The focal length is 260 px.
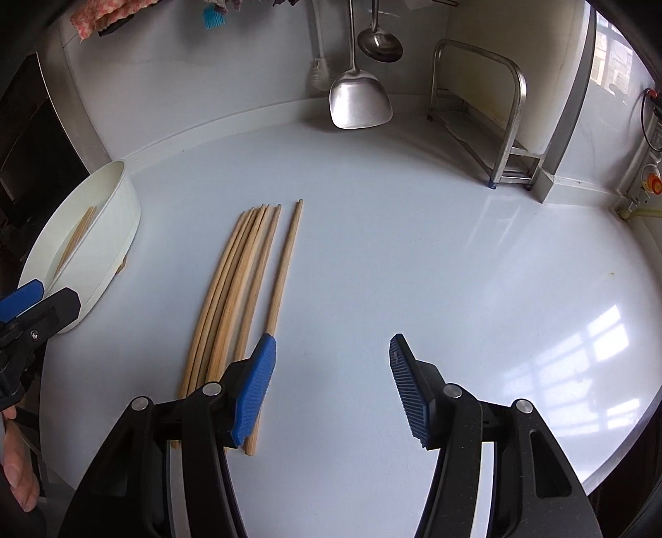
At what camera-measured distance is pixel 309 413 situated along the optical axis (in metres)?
0.154

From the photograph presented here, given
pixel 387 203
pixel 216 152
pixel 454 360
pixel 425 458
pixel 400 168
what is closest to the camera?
pixel 425 458

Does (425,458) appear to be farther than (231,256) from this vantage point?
No

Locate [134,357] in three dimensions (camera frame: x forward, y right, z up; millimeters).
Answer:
(178, -187, -71)

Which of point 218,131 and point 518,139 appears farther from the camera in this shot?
point 218,131

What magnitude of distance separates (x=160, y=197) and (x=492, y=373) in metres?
0.457

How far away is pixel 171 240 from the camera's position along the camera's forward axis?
0.830 ft

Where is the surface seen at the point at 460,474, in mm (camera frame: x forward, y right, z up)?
(42, 30, -46)

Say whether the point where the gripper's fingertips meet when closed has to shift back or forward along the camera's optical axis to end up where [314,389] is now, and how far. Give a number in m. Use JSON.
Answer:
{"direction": "forward", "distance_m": 0.034}

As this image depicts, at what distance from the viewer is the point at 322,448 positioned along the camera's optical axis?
0.140m

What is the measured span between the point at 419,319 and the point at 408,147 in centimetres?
25.8

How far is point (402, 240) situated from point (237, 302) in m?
0.155

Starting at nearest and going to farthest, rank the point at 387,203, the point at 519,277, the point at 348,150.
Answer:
the point at 519,277 → the point at 387,203 → the point at 348,150

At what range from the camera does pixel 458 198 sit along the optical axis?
252mm

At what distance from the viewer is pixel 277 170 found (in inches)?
11.90

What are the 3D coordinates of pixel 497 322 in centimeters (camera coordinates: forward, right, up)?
(17.5, 13.5, -3.3)

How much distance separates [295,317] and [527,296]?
8.17 inches

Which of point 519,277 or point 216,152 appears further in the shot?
point 216,152

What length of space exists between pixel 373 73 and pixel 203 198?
13.48 inches

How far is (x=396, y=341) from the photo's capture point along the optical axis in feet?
0.361

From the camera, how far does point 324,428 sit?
14.8 cm

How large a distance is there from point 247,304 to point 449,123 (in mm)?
391

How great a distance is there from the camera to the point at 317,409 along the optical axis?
0.509 ft

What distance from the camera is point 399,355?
0.343 ft

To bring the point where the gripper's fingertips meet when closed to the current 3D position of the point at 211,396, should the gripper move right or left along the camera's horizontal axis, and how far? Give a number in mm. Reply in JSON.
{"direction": "left", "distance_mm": 41}

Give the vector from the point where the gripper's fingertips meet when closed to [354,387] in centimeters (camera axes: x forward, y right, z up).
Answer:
(3.3, 1.4, -3.5)

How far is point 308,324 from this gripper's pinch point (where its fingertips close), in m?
0.063
